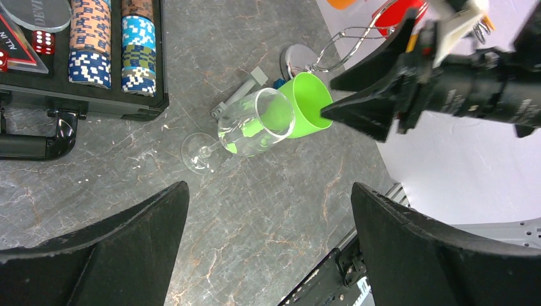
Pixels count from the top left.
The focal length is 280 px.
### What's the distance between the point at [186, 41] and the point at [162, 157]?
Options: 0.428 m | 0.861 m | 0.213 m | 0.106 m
0.213 m

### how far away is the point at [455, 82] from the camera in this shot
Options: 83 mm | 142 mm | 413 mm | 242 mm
242 mm

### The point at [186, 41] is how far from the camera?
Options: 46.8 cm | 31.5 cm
46.8 cm

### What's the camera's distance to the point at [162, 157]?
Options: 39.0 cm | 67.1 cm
39.0 cm

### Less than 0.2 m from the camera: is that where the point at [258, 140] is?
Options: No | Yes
No

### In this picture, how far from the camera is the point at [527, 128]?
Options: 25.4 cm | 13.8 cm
25.4 cm

